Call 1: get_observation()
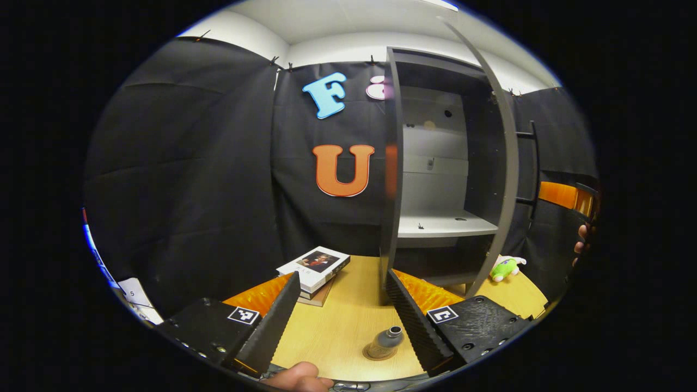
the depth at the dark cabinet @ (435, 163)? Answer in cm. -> about 59.8 cm
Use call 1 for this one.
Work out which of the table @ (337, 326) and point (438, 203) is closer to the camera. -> the table @ (337, 326)
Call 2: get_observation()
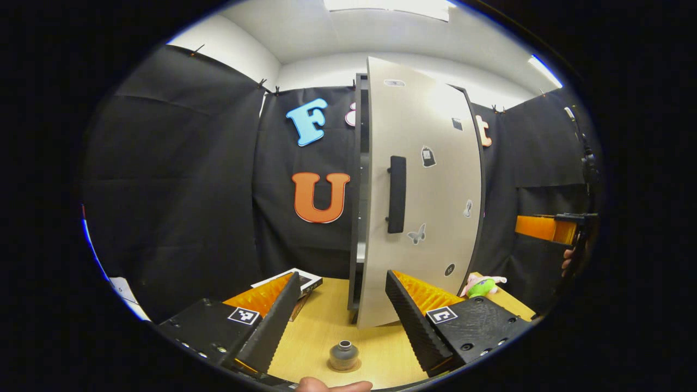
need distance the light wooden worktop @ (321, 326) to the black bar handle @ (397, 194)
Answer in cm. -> about 54.0 cm
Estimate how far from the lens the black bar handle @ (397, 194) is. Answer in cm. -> about 26.9 cm
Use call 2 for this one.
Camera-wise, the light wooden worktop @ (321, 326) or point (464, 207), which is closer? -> point (464, 207)
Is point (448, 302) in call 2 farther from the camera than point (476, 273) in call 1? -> no
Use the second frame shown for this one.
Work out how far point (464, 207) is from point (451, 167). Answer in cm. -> about 10.9 cm
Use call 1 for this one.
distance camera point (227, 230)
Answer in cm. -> about 64.5 cm
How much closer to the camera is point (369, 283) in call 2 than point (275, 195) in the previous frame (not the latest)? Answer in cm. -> 60.0 cm
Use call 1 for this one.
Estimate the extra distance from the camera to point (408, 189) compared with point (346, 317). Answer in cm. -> about 21.5 cm
